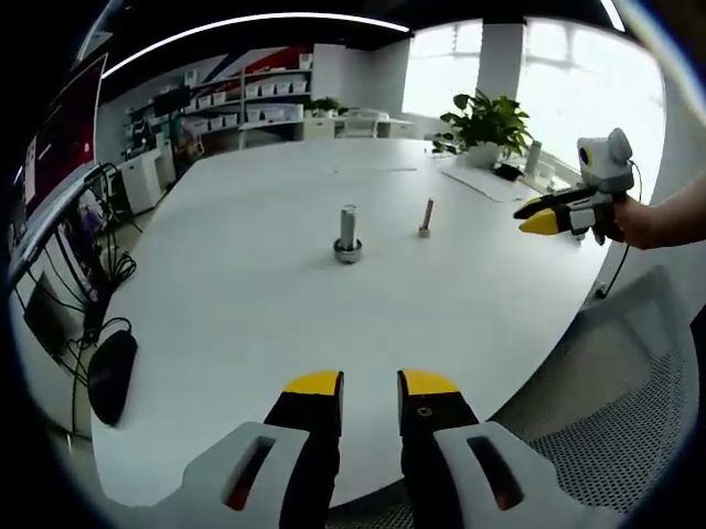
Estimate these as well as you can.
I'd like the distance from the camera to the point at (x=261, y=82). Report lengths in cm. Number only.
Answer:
324.3
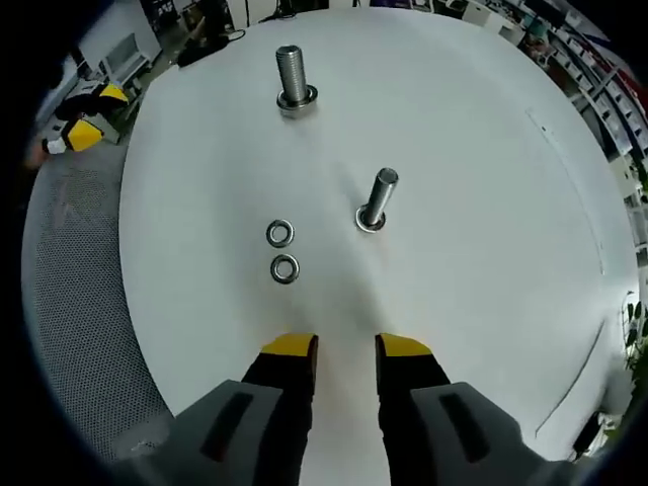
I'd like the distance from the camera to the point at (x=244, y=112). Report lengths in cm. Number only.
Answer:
17.2
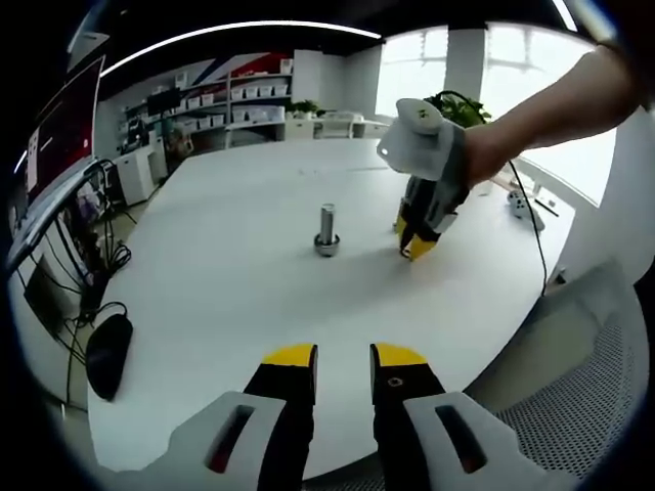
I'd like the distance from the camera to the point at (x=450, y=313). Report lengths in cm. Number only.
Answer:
22.3
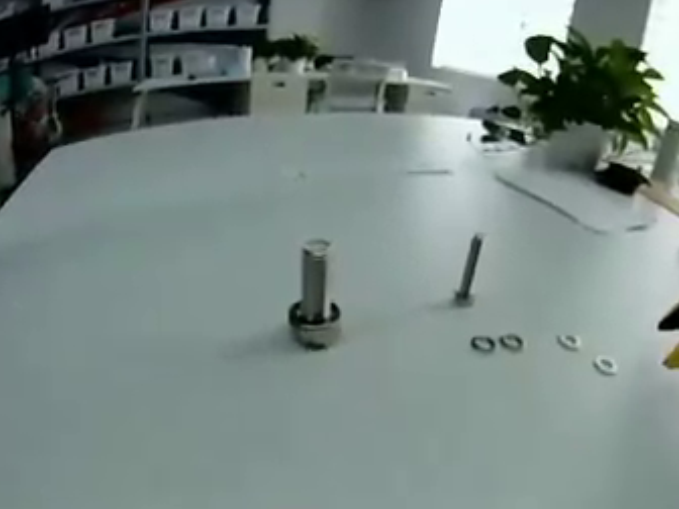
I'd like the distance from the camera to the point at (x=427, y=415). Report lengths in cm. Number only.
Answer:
23.2
